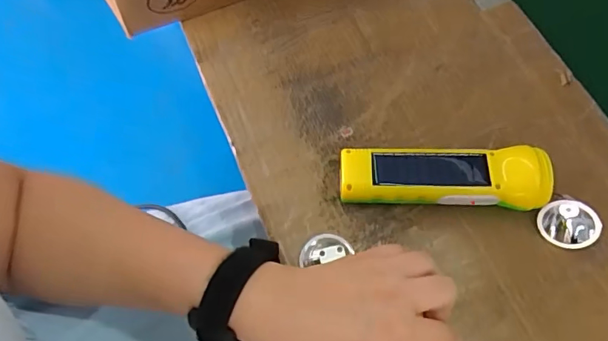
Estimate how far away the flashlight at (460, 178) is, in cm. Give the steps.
Edge pixels: (339, 178), (554, 178)
Actual size: about 17.7 cm
Size in pixels = 554 - 339 = 215 px
Focal length: about 470 px
Depth = focal length * actual size / size in pixels = 470 * 17.7 / 215 = 38.7 cm
